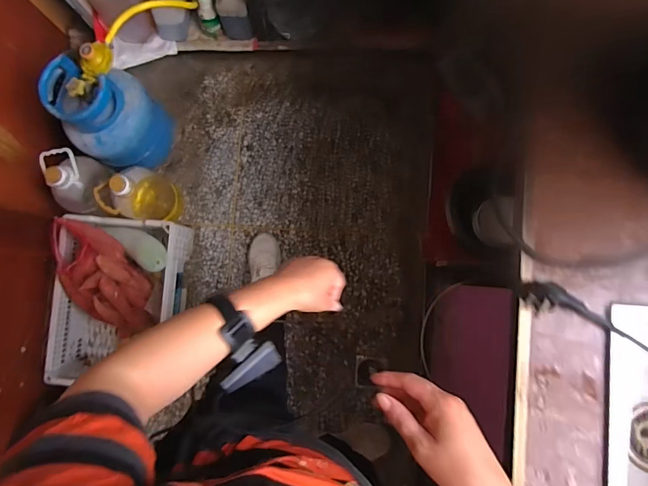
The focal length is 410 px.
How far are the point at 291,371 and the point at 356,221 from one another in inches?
19.93

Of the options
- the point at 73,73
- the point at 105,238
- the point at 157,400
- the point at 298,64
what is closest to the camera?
the point at 157,400

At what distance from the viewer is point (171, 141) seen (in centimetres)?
129.5

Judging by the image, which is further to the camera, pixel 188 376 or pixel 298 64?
pixel 298 64

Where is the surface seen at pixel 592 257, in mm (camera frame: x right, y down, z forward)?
(328, 17, 550)

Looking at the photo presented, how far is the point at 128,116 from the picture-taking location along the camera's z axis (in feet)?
3.315

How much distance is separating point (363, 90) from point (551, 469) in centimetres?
121.0

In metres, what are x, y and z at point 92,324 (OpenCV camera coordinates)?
(-0.722, 0.255, 1.194)

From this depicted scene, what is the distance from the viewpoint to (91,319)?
1190 mm

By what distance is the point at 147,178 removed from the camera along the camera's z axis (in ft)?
3.905

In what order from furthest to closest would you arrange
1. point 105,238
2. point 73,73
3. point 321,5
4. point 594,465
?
point 321,5
point 105,238
point 73,73
point 594,465

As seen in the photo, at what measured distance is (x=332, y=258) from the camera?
4.202ft

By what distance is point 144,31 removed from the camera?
1.157 metres

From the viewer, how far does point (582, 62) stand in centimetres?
61.7

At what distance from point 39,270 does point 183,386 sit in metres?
0.929

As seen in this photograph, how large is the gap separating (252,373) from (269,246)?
0.810 metres

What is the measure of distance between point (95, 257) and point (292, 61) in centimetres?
88.5

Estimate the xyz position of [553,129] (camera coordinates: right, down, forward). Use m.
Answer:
(0.286, -0.144, 0.555)

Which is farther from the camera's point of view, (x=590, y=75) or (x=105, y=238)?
(x=105, y=238)

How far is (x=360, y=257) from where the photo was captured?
1289 mm

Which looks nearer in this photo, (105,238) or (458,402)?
(458,402)

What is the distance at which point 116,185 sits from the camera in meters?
0.968

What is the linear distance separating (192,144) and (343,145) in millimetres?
495
